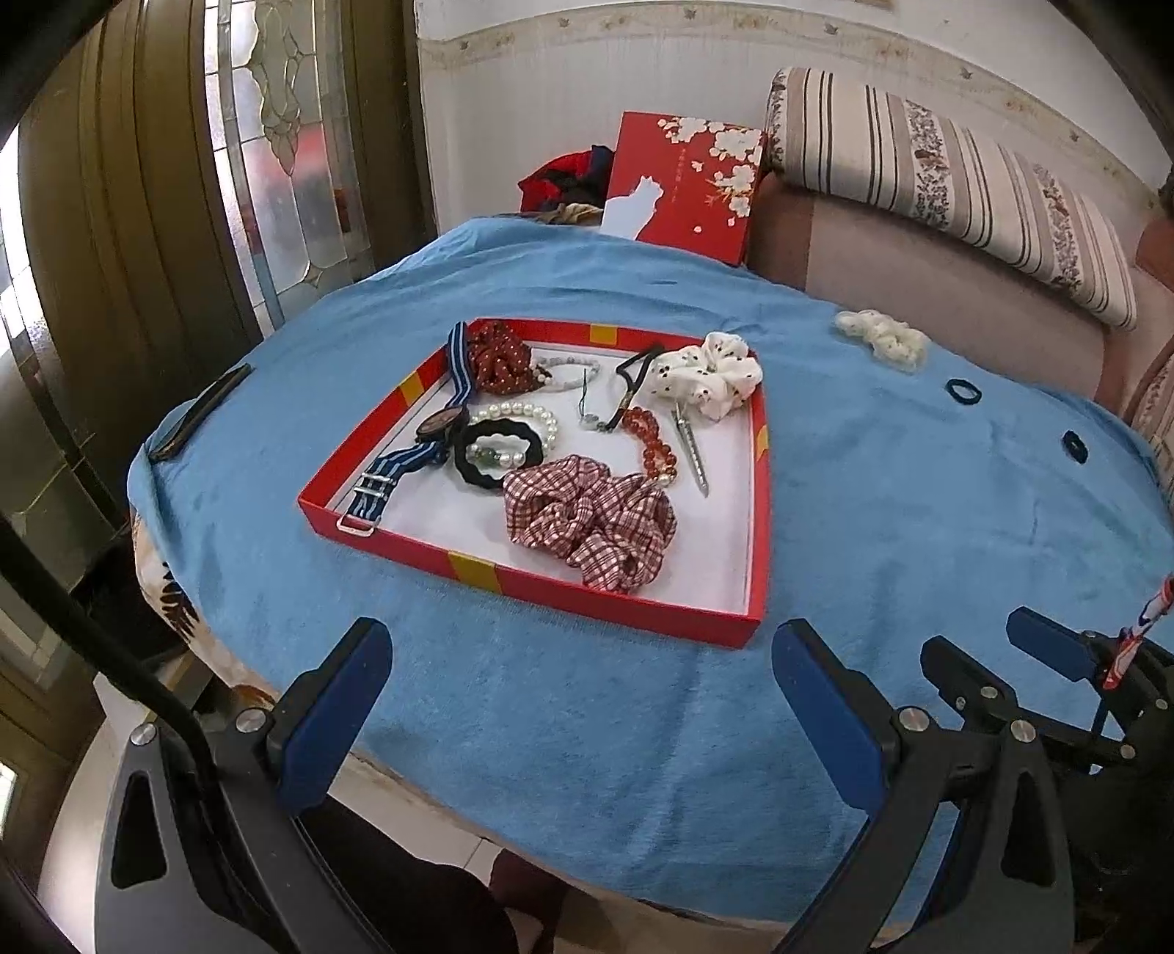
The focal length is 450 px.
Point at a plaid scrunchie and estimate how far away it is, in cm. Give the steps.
Pixel: (613, 528)
Edge pixels: (505, 497), (666, 546)
Size in pixels = √((666 − 505)² + (546 − 497)²) = 168 px
Physical size ≈ 8.5 cm
Depth = focal length × physical size / size in pixels = 450 × 8.5 / 168 = 22.8 cm
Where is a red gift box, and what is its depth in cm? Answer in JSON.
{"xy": [682, 173], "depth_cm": 55.9}
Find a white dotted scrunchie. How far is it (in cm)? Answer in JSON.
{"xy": [715, 376], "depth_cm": 30.5}
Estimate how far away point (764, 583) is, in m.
0.206
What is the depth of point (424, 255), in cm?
65.5
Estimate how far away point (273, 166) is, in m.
0.576
